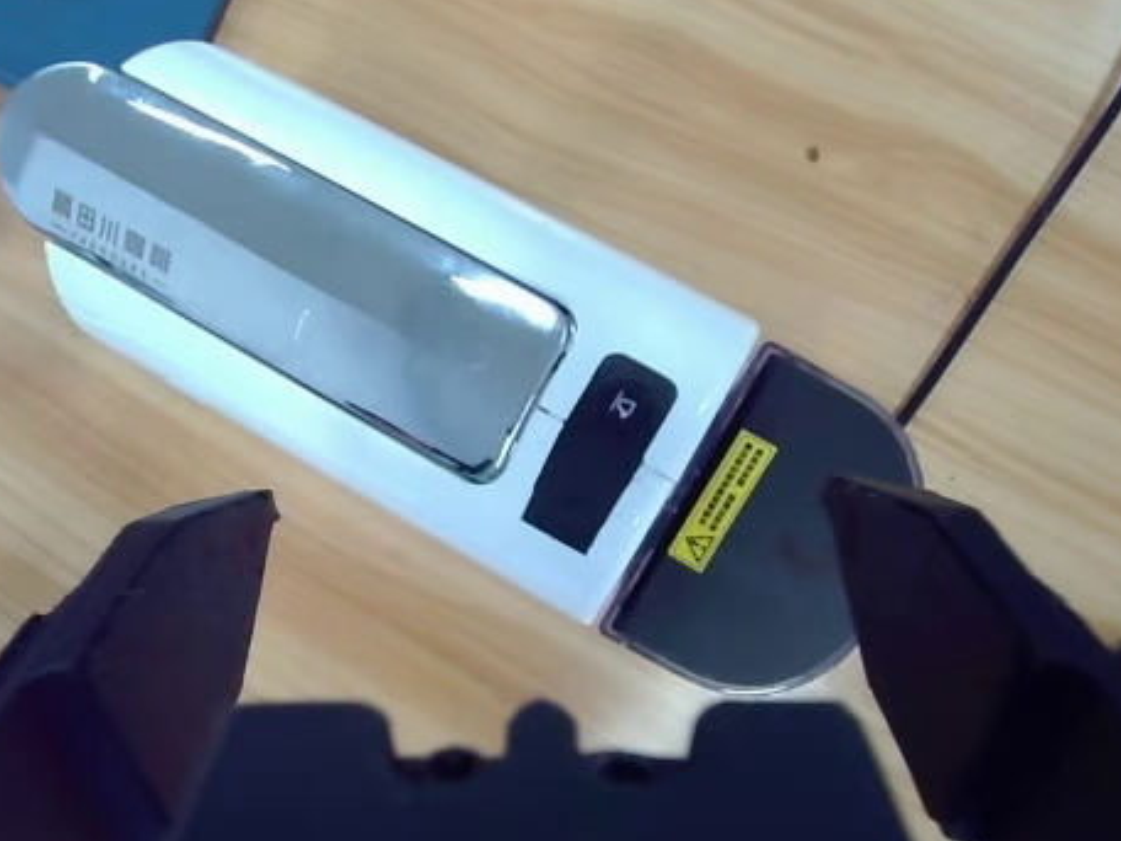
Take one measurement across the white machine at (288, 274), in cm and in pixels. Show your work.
Physical size ≈ 23.9 cm
Opposite edges: (1, 126), (750, 514)
Apparent size = sqrt((750 - 1)^2 + (514 - 126)^2) = 844 px
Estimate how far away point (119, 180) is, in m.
0.193
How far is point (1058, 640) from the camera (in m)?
0.074
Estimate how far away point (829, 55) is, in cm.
36.8
